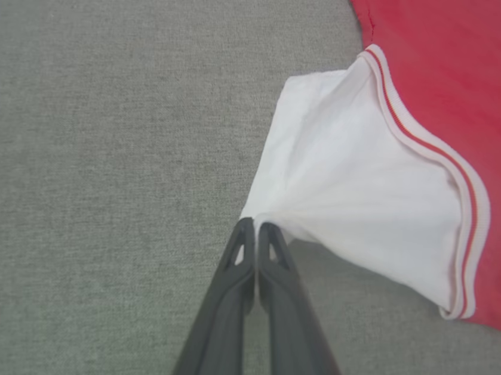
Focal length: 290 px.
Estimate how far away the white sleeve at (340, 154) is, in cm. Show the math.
Actual size: about 10.7 cm
Endpoints: (271, 122), (461, 210)
Apparent size = sqrt((461 - 271)^2 + (210 - 122)^2) = 209 px
Distance = focal length * actual size / apparent size = 290 * 10.7 / 209 = 14.8 cm
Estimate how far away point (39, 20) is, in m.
0.198
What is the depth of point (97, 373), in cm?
11.5
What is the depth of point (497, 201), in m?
0.152
